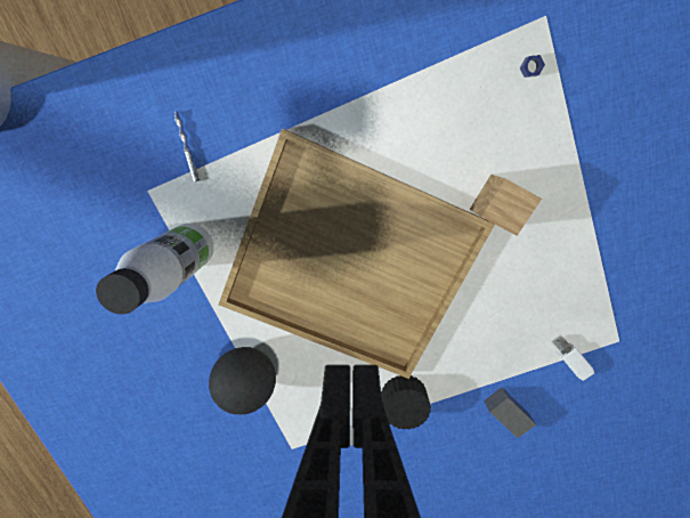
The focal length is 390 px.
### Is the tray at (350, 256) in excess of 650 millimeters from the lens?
No.

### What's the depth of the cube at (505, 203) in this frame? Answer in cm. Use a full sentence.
Looking through the camera, the cube at (505, 203) is about 33.5 centimeters away.

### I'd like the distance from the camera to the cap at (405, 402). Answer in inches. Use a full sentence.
Seen from the camera, the cap at (405, 402) lies at a depth of 16.2 inches.

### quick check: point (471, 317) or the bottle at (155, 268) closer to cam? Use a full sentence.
In this photo, of point (471, 317) and the bottle at (155, 268), the one closer to the camera is the bottle at (155, 268).

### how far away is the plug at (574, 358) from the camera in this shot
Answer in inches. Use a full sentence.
The plug at (574, 358) has a depth from the camera of 16.1 inches.

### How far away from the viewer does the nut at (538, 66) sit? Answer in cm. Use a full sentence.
Seen from the camera, the nut at (538, 66) lies at a depth of 33.1 centimeters.

